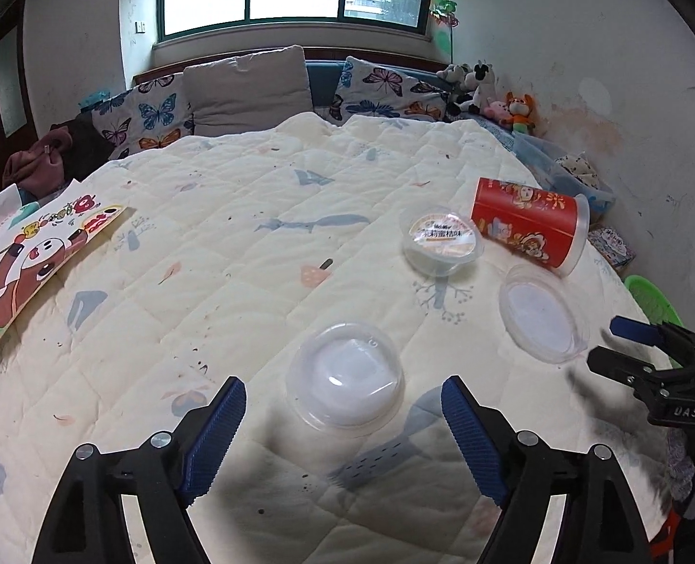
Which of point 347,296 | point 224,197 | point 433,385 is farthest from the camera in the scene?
point 224,197

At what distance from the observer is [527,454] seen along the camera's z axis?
61mm

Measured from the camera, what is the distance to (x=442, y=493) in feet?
0.41

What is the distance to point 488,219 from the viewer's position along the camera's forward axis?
0.26m

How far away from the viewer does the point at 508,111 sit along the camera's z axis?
115.5 cm

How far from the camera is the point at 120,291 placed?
0.656 feet

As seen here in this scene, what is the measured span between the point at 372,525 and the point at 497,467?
0.305ft

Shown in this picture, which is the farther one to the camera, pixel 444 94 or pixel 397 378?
pixel 444 94

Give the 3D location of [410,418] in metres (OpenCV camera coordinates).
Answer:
(0.037, 0.079, 0.156)

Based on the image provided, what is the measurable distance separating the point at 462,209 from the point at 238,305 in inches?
10.26

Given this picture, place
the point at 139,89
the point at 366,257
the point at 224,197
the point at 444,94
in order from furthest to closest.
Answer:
the point at 444,94
the point at 139,89
the point at 224,197
the point at 366,257

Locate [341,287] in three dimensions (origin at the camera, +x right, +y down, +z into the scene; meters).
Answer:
(-0.004, 0.004, 0.219)

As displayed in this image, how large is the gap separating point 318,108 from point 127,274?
1.45 metres

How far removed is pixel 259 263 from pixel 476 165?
38.2 centimetres

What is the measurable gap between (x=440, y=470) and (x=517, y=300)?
0.16m

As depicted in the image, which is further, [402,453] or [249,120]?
[249,120]

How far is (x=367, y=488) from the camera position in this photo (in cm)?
12.6

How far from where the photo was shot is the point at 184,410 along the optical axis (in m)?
0.14

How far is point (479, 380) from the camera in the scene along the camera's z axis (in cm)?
17.5

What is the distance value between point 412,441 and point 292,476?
0.228 feet

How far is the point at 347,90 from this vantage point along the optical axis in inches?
49.92

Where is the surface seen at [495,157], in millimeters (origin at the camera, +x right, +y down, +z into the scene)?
(269, -231, 456)

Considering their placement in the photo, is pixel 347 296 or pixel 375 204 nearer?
pixel 347 296
